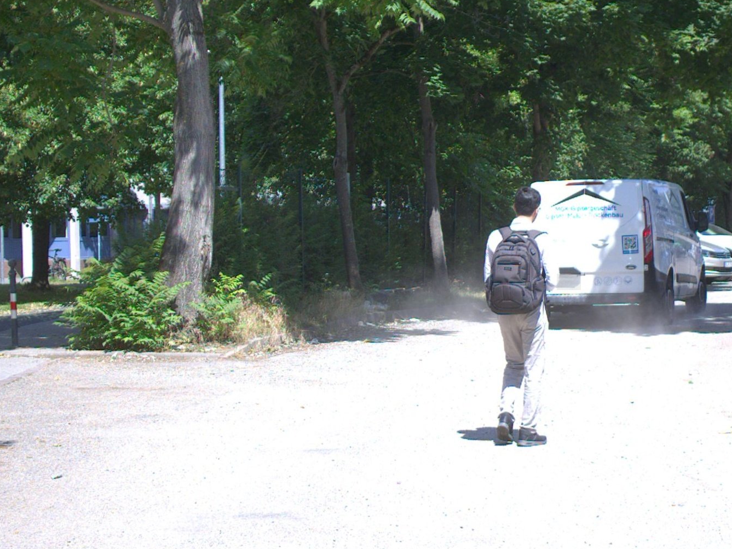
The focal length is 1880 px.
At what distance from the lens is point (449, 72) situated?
3039cm

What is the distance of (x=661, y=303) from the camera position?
2409 cm

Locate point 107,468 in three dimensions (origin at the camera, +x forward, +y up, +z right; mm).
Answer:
(12046, -1229, -1654)

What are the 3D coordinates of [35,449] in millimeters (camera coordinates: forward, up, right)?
(13010, -1199, -2281)

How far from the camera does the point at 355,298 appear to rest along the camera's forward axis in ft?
84.0

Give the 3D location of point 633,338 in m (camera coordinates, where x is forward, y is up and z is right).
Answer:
(22.95, -0.78, 3.28)

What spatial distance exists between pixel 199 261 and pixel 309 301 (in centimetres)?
397

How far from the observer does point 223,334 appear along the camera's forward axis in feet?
69.5

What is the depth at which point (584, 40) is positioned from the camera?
3182cm

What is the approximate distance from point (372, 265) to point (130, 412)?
40.4 feet

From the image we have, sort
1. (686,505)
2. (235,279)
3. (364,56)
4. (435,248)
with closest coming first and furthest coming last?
1. (686,505)
2. (235,279)
3. (364,56)
4. (435,248)

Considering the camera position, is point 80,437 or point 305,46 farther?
point 305,46

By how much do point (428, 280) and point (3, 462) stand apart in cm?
2241

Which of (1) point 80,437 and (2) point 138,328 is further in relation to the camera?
(2) point 138,328

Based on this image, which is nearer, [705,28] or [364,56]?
[364,56]

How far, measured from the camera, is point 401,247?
31.4 metres

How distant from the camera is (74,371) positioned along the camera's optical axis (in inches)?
767

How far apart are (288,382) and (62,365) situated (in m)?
3.27

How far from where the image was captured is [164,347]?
822 inches

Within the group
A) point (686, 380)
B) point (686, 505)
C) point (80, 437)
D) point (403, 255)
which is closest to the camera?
point (686, 505)

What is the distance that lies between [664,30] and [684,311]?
1026 centimetres

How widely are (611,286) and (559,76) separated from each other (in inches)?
376

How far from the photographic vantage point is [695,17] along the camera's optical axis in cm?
3390
